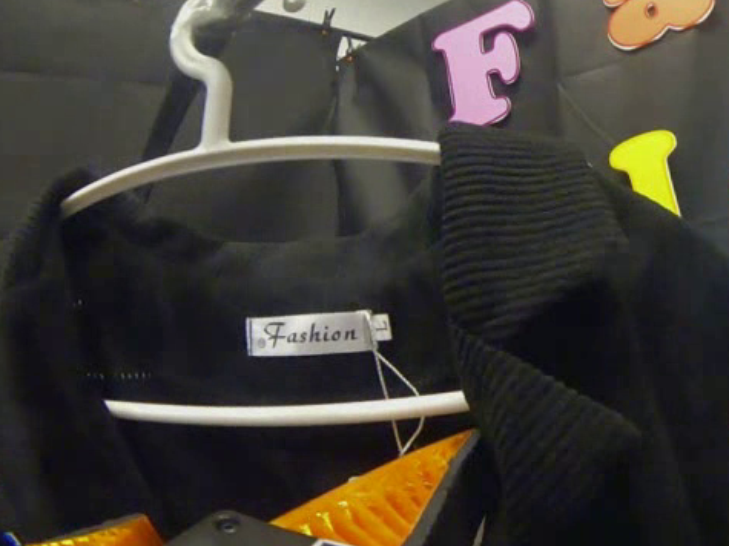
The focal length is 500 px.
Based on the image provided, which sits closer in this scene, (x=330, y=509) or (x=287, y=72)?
(x=330, y=509)

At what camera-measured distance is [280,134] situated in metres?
1.17

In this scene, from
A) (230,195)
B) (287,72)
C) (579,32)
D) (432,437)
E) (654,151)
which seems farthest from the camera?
(287,72)

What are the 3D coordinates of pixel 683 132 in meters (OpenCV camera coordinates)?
(0.490, -0.258, 0.626)

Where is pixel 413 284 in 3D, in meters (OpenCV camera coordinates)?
(0.017, 0.004, 0.166)

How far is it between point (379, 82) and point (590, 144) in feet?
2.10

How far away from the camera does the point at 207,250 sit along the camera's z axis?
0.619ft

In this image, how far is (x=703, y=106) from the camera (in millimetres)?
599

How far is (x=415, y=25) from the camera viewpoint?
3.781 feet

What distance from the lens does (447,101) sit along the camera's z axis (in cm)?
102.9

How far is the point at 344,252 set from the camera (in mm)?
189

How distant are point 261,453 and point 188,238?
0.302ft

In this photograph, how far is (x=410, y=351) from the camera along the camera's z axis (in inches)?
6.41

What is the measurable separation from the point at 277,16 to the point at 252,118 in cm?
39.7

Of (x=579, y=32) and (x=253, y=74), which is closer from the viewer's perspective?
(x=579, y=32)

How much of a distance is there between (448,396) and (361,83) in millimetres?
1241

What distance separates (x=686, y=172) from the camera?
619 millimetres

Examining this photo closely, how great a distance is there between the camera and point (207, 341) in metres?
0.18

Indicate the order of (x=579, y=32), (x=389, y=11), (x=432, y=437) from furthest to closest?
(x=389, y=11) > (x=579, y=32) > (x=432, y=437)

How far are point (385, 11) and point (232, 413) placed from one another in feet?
8.25

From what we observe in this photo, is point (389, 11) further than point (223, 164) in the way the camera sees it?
Yes

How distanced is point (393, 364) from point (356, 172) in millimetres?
1016

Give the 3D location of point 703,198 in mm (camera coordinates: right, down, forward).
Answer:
(498, -126, 596)
